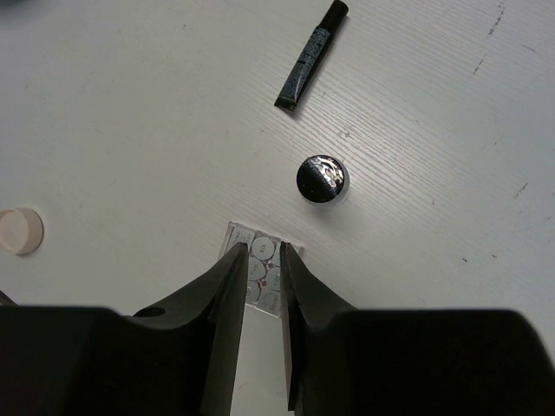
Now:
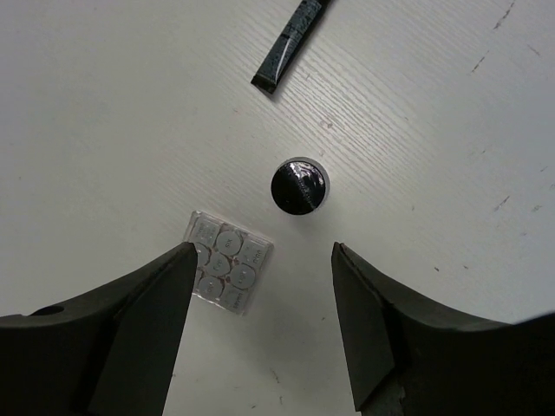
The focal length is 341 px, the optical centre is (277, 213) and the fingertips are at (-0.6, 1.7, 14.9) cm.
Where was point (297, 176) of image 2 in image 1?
[319, 167]
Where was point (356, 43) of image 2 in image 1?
[364, 62]
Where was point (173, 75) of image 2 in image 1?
[207, 106]
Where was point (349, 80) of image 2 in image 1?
[360, 93]
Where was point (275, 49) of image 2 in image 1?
[293, 74]
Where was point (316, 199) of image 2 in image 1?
[337, 188]
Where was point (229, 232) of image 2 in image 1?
[263, 238]
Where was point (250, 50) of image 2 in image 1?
[271, 78]
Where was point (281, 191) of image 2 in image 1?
[305, 182]
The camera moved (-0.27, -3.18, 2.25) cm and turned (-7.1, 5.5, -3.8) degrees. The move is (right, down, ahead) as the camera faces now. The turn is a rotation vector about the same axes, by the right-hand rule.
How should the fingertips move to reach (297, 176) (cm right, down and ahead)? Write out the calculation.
Same point in image 1: (319, 167)
Lens distortion: small
Corrected for the turn = (319, 167) rotated by (7.1, -5.5, 3.8) degrees = (291, 125)
Disparity in y = 125 - 176 = -51 px
Pixels from centre = 125 - 213 = -88 px
Depth = (focal length * move down - pixels from centre * move ahead) / disparity = (341 * (-3.18) - (-88) * 2.25) / (-51) = (-1084.38 - (-198)) / (-51) = -886.38 / (-51) = 17.4 cm
Right of the camera = (x - centre x) * depth / focal length = (297 - 277) * 17.4 / 341 = 1.0 cm
Down from the camera = (y - centre y) * depth / focal length = (176 - 213) * 17.4 / 341 = -1.9 cm
Offset = (right, down, depth) - fingertips = (1.0, -1.9, 17.4) - (-0.6, 1.7, 14.9) = (1.6, -3.6, 2.5) cm
Between the fingers? no
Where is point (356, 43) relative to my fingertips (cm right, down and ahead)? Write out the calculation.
Same point in image 1: (364, 62)
Lens distortion: small
Corrected for the turn = (364, 62) rotated by (7.1, -5.5, 3.8) degrees = (346, 18)
Disparity in y = 18 - 43 = -25 px
Pixels from centre = 18 - 213 = -195 px
Depth = (focal length * move down - pixels from centre * move ahead) / disparity = (341 * (-3.18) - (-195) * 2.25) / (-25) = (-1084.38 - (-438.75)) / (-25) = -645.63 / (-25) = 25.8 cm
Right of the camera: about 6.0 cm
Down from the camera: about -13.0 cm
Offset = (right, down, depth) - fingertips = (6.0, -13.0, 25.8) - (-0.6, 1.7, 14.9) = (6.6, -14.7, 10.9) cm
Between the fingers? no
